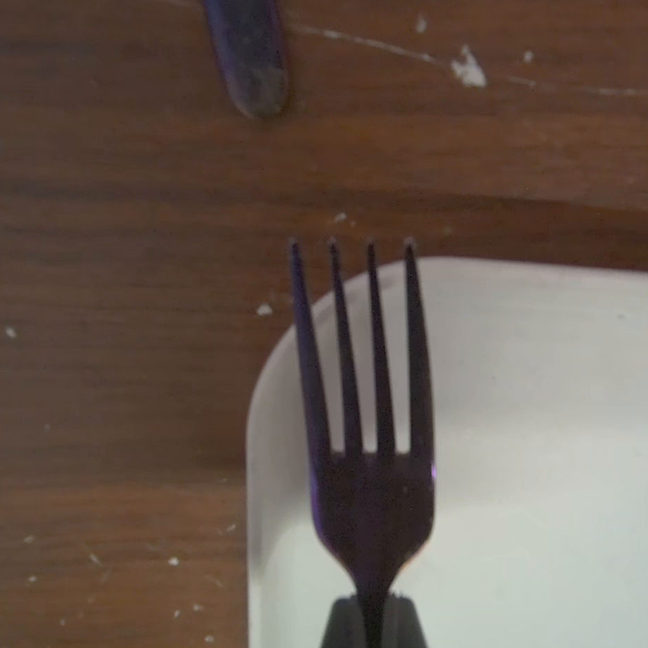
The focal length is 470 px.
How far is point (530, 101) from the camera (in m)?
0.090
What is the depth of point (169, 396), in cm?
10.3
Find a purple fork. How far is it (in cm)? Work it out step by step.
Position in the image: (371, 490)
Edge pixels: (311, 484), (434, 472)
Span in pixels = √((434 − 311)² + (484 − 472)²) = 124 px
Actual span ≈ 2.4 cm
Depth = focal length × actual span / span in pixels = 470 × 2.4 / 124 = 9.1 cm
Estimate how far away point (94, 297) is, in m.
0.095
